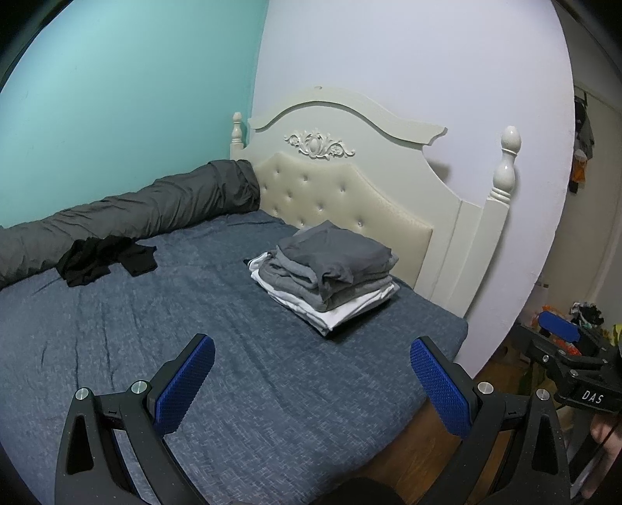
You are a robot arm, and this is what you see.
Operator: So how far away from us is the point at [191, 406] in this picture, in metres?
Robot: 0.367 m
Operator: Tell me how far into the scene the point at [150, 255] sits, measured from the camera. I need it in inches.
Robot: 31.0 in
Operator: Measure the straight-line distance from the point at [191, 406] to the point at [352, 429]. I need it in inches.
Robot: 12.1 in
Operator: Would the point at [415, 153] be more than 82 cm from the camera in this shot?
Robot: No
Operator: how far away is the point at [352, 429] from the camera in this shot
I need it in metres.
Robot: 0.352 m
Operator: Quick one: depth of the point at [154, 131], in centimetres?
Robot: 93.7 cm
